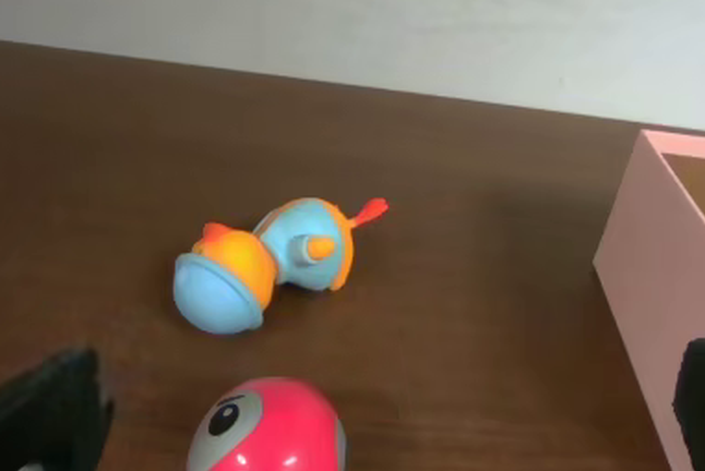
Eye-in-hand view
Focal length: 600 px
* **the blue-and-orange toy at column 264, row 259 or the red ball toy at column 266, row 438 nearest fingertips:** The red ball toy.
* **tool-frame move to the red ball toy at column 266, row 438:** 4.6 cm left; 10.9 cm down; 7.6 cm forward.
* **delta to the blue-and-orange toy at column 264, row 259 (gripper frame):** 7.0 cm left; 11.5 cm down; 19.3 cm forward.
